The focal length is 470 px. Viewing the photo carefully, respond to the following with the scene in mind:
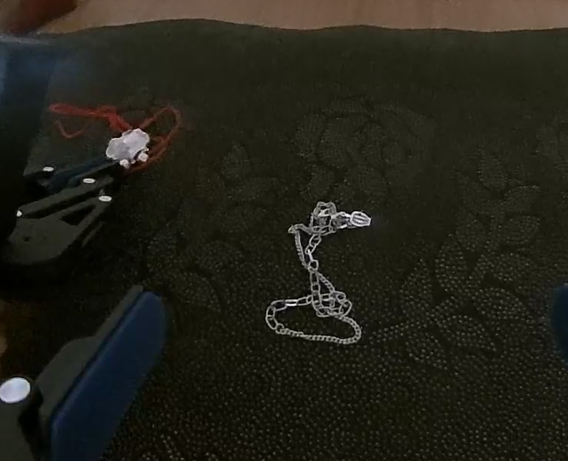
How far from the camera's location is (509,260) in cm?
24.3

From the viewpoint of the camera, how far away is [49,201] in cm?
21.9

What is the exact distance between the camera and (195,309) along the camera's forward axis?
25.3cm

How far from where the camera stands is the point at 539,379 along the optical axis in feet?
0.670

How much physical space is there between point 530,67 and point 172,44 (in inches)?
12.31

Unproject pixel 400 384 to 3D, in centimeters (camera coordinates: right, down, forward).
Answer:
(5.4, 7.6, 21.7)

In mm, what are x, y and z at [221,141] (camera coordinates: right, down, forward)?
(-44, -60, 318)

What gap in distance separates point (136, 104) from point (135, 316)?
0.284 meters

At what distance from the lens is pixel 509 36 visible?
1.168 feet

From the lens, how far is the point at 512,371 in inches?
8.25

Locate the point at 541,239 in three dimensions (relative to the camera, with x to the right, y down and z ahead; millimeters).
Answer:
(149, 9, 247)

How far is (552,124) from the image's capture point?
0.294m

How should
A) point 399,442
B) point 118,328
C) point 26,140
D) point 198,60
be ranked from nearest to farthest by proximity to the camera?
point 118,328 < point 26,140 < point 399,442 < point 198,60

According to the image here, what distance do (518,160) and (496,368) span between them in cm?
14.3

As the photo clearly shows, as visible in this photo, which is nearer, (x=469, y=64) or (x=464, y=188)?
(x=464, y=188)

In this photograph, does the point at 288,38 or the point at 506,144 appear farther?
the point at 288,38

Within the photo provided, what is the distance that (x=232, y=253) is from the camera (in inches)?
10.59

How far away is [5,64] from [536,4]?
56.21 inches

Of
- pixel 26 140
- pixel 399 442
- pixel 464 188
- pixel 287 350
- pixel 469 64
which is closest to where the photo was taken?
pixel 26 140

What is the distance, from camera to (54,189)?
25.7cm

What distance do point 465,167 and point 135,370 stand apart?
0.802 ft

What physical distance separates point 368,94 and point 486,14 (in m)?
1.040
